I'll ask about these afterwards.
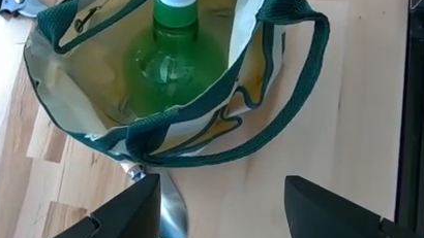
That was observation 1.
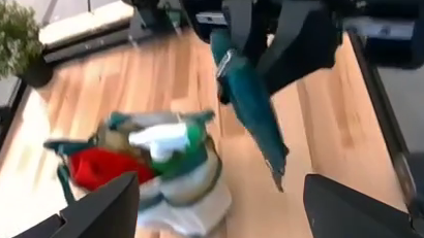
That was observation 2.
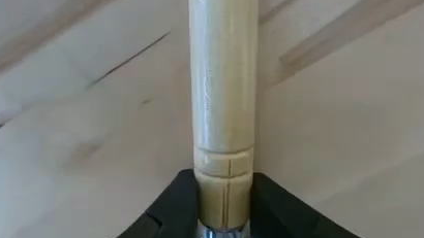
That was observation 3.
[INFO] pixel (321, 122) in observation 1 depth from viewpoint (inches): 12.1
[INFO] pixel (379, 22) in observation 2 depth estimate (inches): 8.7
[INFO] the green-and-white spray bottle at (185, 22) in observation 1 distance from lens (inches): 9.2
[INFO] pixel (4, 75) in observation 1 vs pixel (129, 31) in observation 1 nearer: pixel (129, 31) in observation 1
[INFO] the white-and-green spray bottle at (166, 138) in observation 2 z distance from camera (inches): 14.6
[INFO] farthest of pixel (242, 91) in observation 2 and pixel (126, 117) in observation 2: pixel (126, 117) in observation 2
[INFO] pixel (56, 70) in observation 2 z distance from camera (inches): 31.6
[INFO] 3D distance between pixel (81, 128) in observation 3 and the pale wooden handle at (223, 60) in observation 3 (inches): 1.5
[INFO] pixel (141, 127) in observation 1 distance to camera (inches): 6.8
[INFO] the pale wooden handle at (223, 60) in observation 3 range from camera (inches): 2.9
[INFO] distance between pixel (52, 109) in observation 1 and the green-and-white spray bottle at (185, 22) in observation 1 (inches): 4.2
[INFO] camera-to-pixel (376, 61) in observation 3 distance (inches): 3.0
